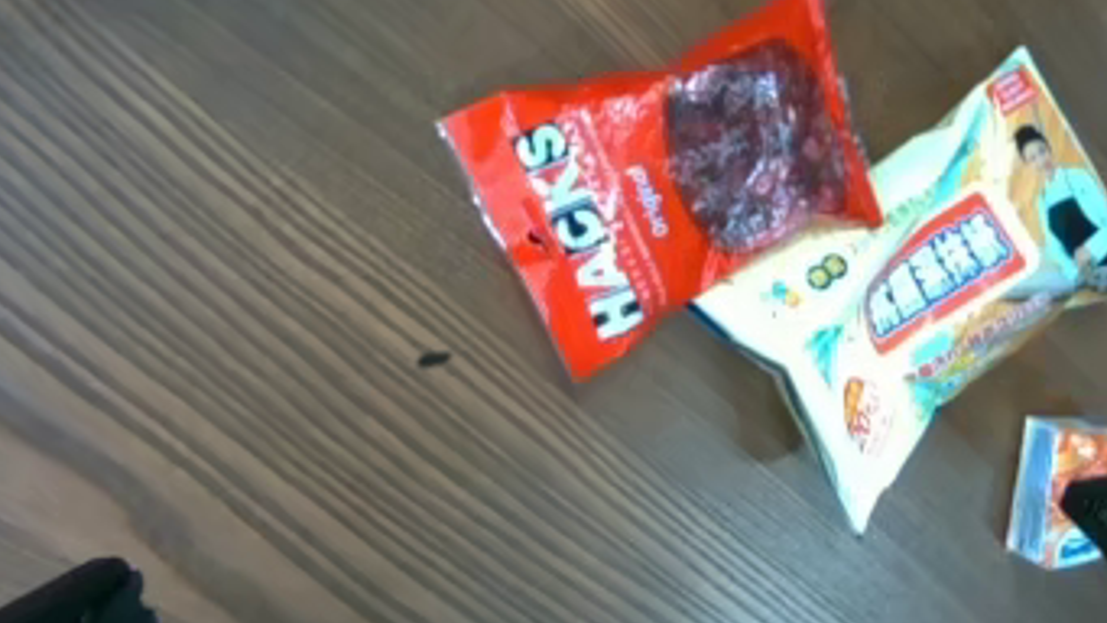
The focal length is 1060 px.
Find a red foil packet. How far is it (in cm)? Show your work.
Pixel: (650, 173)
Opposite edges: (506, 252), (840, 80)
Size in the image = √((840 − 506)² + (252 − 80)²) = 376 px
True size ≈ 15.6 cm
Depth = focal length × true size ÷ size in the image = 1060 × 15.6 ÷ 376 = 44.0 cm
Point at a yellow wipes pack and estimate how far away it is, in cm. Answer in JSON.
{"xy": [871, 309], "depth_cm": 46.6}
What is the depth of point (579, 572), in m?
0.45
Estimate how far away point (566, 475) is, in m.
0.44
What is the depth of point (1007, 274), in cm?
48.7
